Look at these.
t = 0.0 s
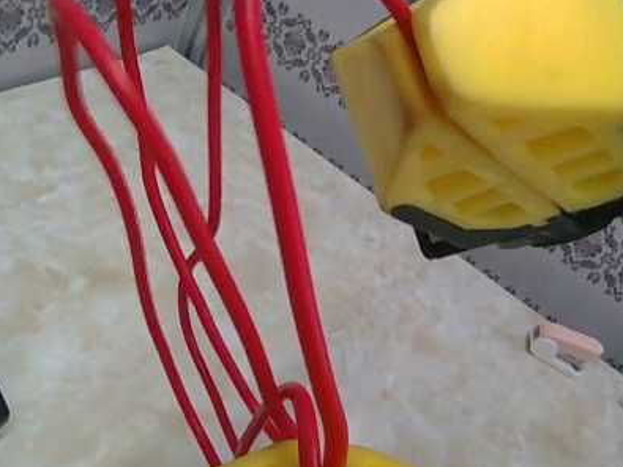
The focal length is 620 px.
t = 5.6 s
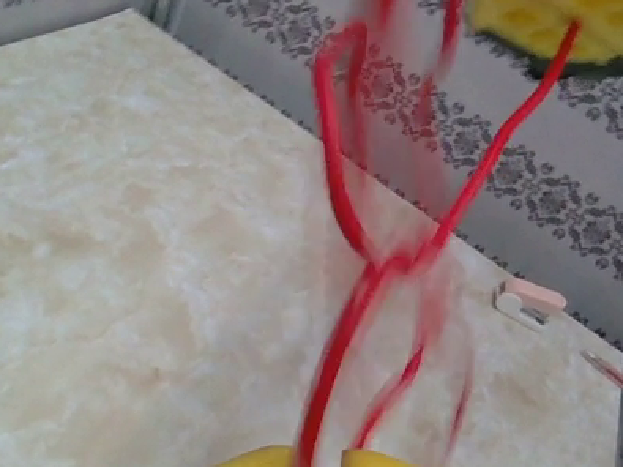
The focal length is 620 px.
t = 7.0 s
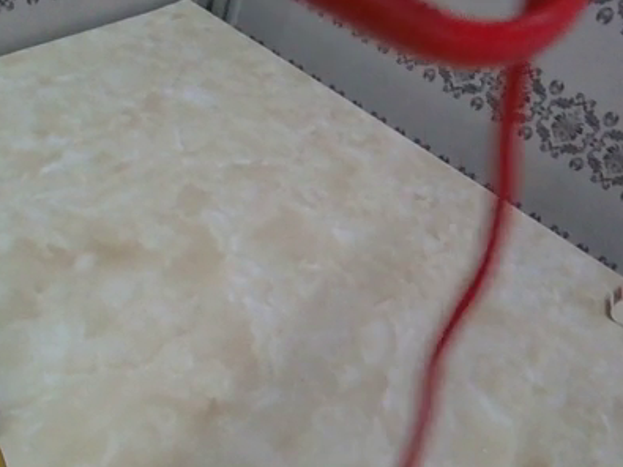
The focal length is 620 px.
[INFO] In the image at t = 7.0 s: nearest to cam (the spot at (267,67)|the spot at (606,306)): the spot at (606,306)
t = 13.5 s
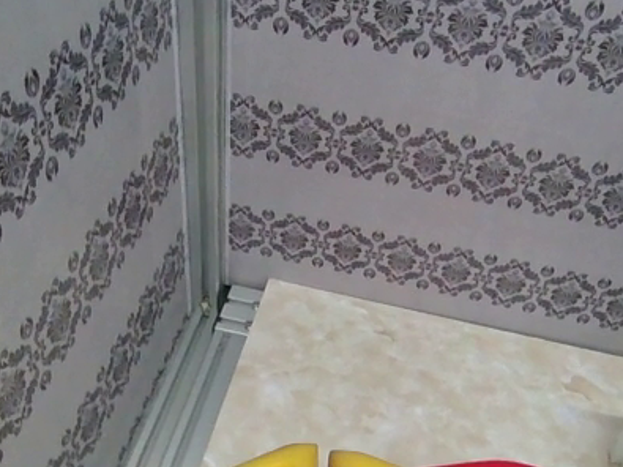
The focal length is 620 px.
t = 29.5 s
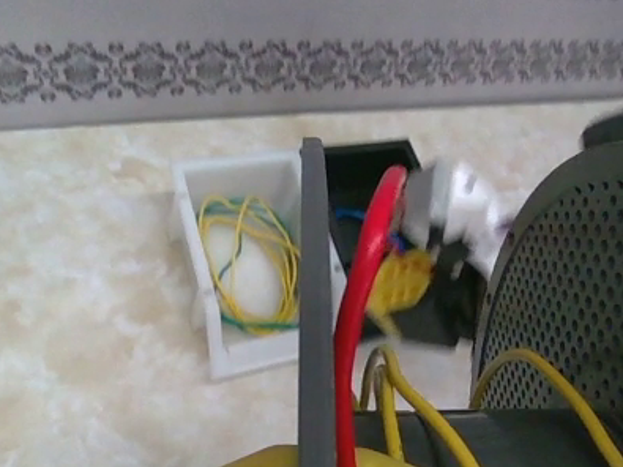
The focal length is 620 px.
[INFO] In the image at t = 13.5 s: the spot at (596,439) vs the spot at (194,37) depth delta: 4.2in
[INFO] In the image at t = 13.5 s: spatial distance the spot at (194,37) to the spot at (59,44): 7.0in
